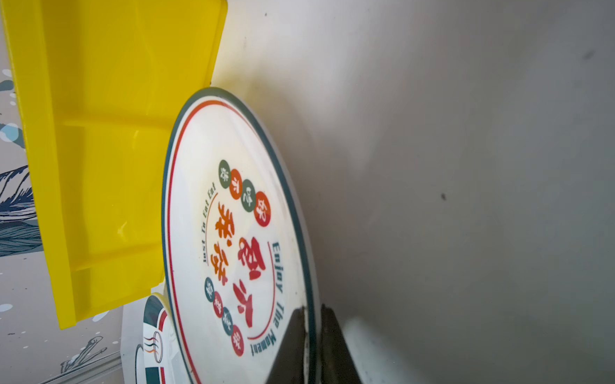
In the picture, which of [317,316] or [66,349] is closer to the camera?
[317,316]

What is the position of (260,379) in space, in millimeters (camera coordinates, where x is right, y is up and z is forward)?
(-29, -108, 148)

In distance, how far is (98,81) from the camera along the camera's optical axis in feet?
0.441

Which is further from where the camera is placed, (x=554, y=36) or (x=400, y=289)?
(x=400, y=289)

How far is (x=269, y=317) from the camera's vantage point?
0.136 m

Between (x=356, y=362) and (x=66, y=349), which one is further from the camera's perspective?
(x=66, y=349)

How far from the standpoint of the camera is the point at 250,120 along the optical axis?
0.101m

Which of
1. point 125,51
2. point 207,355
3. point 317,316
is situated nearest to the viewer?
point 317,316

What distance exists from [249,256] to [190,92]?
119 mm

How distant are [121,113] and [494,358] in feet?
0.691

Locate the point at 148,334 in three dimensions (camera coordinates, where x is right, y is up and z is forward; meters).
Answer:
(-0.207, -0.173, 0.316)

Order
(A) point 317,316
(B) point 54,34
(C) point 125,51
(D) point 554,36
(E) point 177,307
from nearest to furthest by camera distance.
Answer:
(D) point 554,36 → (A) point 317,316 → (B) point 54,34 → (C) point 125,51 → (E) point 177,307

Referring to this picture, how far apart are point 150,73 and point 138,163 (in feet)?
0.229

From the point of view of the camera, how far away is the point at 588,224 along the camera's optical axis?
0.050 metres

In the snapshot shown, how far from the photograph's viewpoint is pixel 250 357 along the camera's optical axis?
15.4 centimetres

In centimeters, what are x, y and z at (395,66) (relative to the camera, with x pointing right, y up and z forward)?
(2.9, 3.9, 7.6)

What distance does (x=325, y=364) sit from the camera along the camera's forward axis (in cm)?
7.0

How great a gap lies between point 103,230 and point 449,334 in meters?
0.270

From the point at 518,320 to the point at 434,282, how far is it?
0.021m

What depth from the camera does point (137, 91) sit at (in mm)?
150

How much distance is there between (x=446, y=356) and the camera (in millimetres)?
74

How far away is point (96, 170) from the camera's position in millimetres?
170

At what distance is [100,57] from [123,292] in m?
0.270
